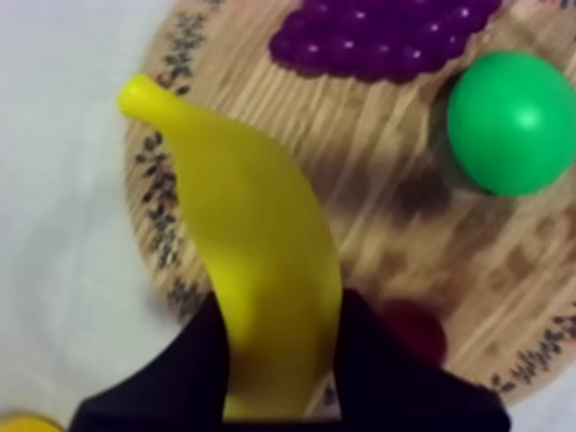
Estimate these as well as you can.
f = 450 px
Prompt: The surface at column 536, row 160 to the surface at column 106, row 130, how far?
Response: 24.9 centimetres.

Prompt: Camera distance of the surface at column 104, row 285?
Response: 29.1 centimetres.

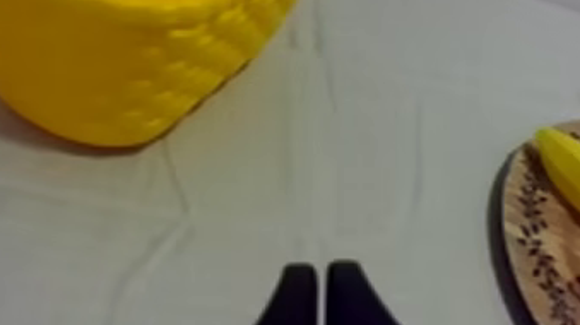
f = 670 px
Prompt: The surface at column 168, row 183 to the surface at column 284, row 192, how far?
Response: 6.9 centimetres.

Prompt: Camera distance of the surface at column 447, row 254?
Response: 38.7 centimetres.

